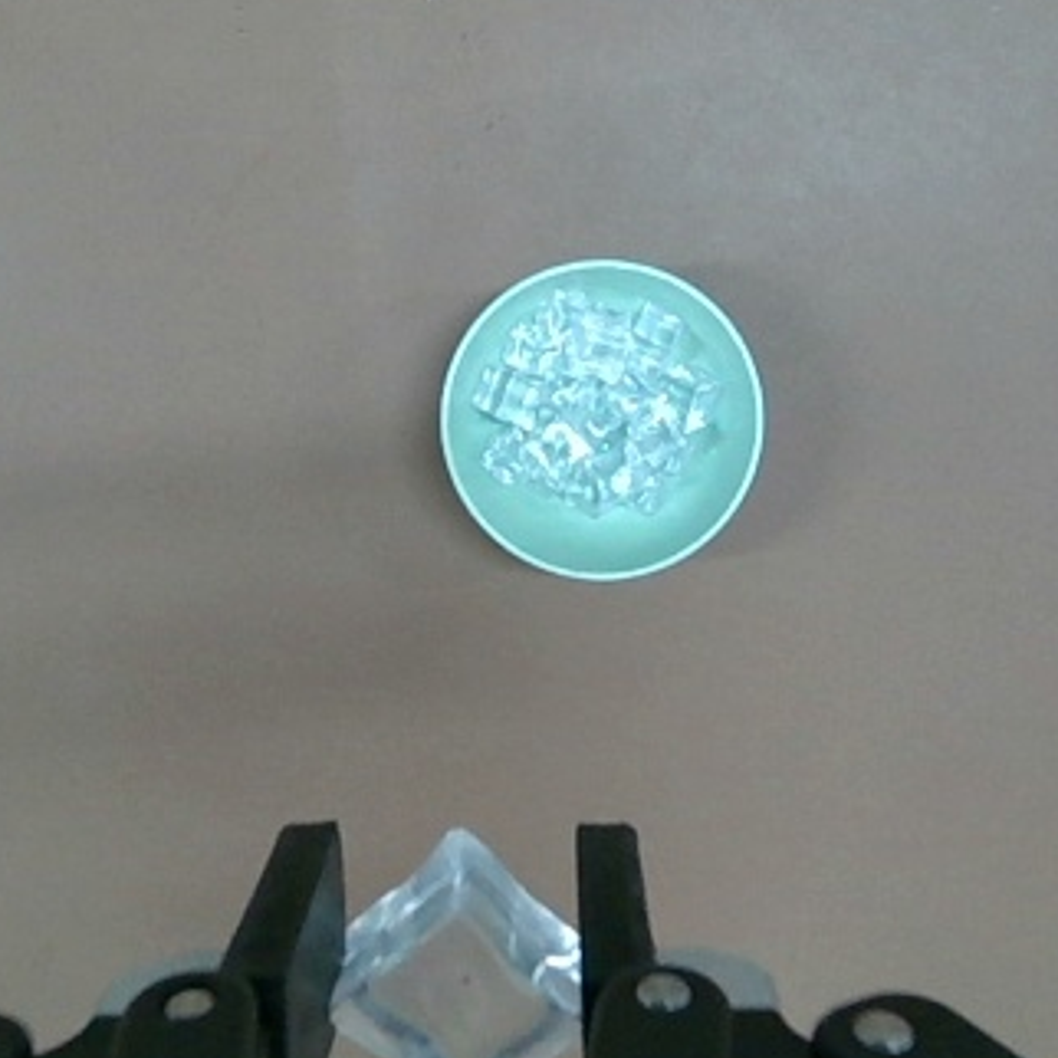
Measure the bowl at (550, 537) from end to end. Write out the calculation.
True size ≈ 13.7 cm
Opposite edges: (441, 420), (763, 420)
Apparent size = 763 - 441 = 322 px
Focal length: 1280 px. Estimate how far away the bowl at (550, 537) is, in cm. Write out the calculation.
Depth = focal length * true size / apparent size = 1280 * 13.7 / 322 = 54.5 cm
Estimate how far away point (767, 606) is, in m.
0.593
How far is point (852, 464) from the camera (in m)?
0.582
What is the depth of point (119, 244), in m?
0.583
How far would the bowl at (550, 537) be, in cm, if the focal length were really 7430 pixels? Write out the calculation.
Depth = focal length * true size / apparent size = 7430 * 13.7 / 322 = 316.1 cm
